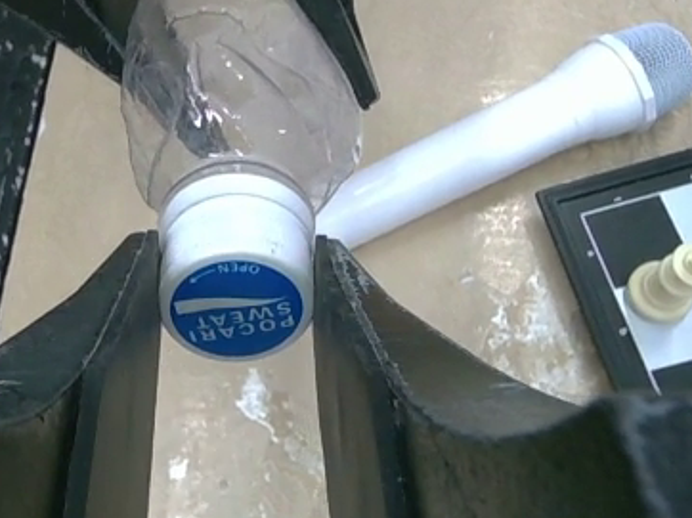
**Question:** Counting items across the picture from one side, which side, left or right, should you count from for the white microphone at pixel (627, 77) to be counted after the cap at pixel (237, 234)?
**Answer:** Left.

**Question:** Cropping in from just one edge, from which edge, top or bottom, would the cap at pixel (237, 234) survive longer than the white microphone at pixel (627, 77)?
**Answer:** Top.

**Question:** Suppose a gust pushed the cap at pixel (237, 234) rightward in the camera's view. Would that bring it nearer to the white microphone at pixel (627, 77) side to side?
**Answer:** Yes.

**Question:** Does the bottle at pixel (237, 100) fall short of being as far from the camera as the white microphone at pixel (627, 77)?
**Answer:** Yes.

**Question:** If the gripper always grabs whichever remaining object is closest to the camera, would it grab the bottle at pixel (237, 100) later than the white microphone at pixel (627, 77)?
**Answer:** No.

